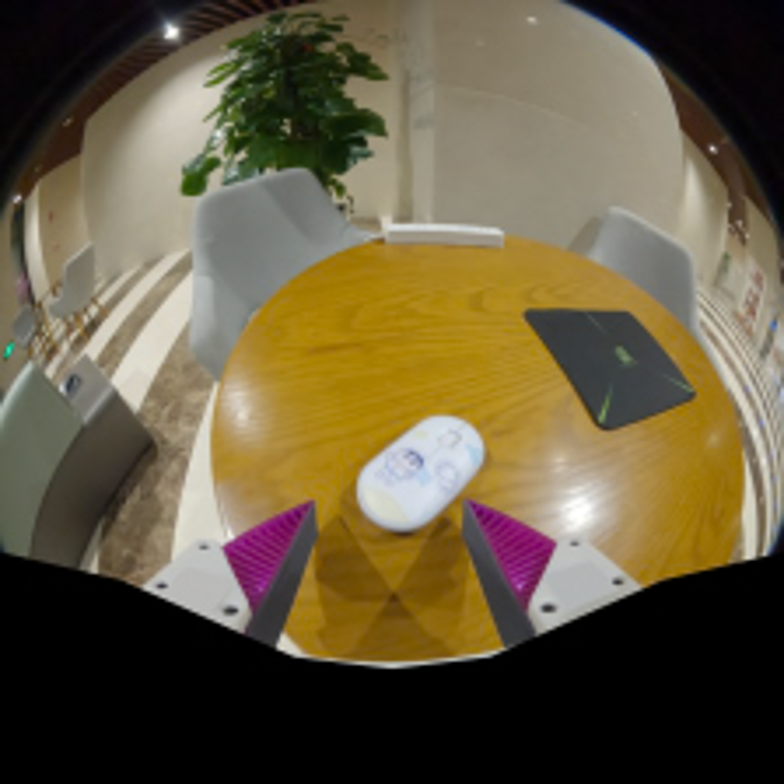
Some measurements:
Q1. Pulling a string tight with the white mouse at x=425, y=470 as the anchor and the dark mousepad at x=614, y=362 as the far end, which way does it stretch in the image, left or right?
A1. right

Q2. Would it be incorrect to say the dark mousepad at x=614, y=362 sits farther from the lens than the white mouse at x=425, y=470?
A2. no

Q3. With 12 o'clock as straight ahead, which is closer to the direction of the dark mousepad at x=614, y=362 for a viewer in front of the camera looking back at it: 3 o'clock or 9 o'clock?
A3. 9 o'clock

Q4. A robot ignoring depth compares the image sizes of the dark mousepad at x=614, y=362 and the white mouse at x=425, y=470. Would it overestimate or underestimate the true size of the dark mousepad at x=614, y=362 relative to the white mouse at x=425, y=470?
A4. underestimate

